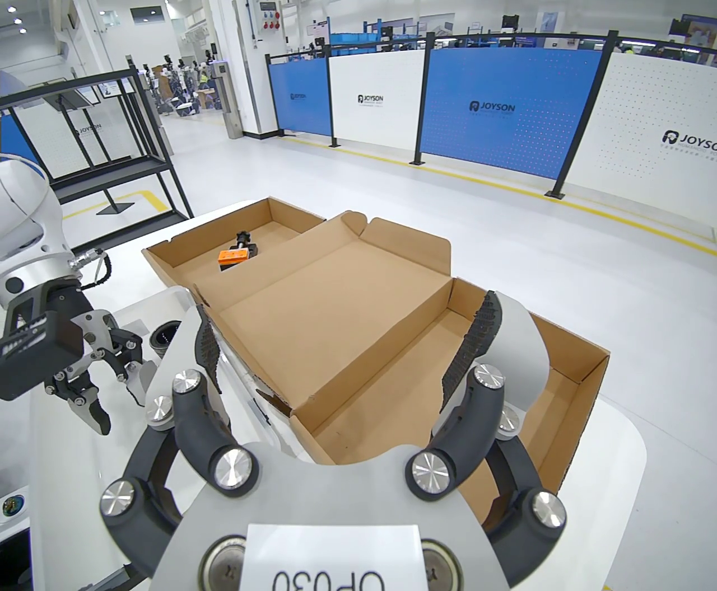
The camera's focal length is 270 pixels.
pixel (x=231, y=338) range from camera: 0.35 metres
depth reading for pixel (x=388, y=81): 2.93 metres
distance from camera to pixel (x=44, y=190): 0.25 metres
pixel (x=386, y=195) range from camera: 2.52 metres
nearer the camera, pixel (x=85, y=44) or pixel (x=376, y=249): Pixel (x=376, y=249)
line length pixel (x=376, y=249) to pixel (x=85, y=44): 6.36 metres
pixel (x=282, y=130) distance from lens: 4.62 metres
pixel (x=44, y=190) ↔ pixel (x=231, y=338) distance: 0.24 metres
